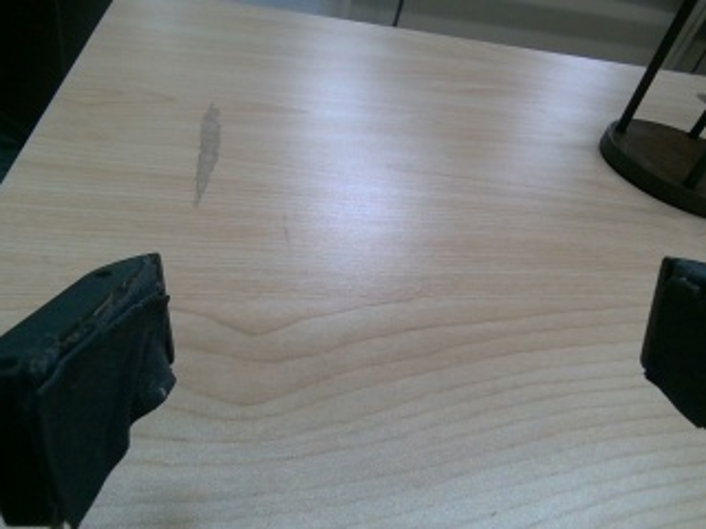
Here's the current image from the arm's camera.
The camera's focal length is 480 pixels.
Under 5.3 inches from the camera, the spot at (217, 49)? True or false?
False
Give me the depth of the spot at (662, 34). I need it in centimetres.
162.8
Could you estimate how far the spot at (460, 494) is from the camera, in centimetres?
12.5
